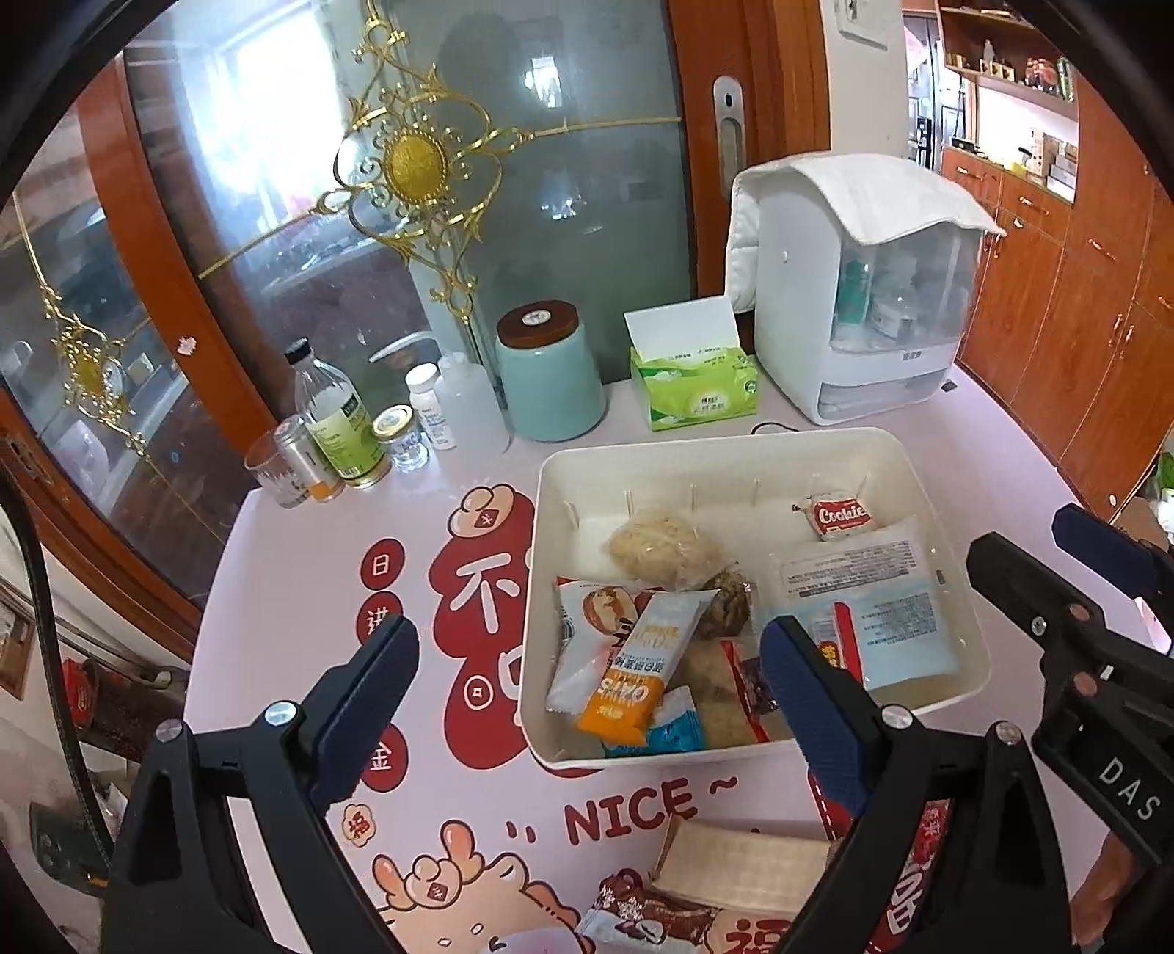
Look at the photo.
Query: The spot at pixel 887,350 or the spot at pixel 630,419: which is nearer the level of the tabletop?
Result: the spot at pixel 630,419
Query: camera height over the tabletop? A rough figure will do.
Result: 0.33 m
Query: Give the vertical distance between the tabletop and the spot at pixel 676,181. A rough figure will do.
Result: 0.24 m
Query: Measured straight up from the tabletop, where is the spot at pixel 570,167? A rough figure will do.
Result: 0.27 m
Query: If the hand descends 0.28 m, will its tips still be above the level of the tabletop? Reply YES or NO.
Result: NO
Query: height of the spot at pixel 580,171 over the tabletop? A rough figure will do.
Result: 0.26 m
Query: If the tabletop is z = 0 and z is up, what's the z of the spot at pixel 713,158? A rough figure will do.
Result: 0.26 m
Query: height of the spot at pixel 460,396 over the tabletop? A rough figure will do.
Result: 0.09 m
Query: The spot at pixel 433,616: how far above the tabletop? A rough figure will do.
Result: 0.00 m
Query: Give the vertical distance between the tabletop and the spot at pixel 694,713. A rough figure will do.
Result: 0.05 m
